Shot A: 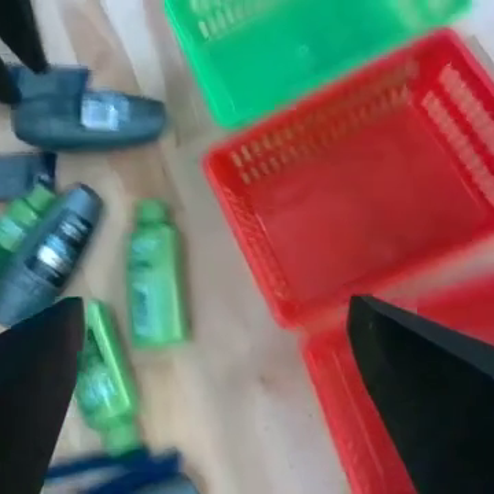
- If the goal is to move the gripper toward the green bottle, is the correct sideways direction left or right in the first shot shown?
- left
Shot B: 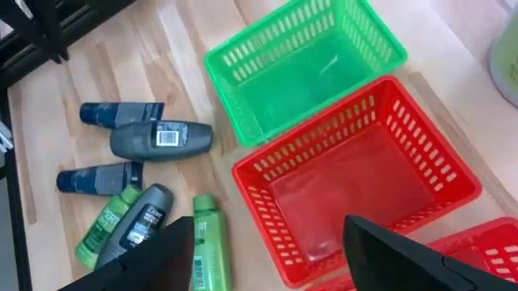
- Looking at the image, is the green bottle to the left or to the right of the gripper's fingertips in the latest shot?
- left
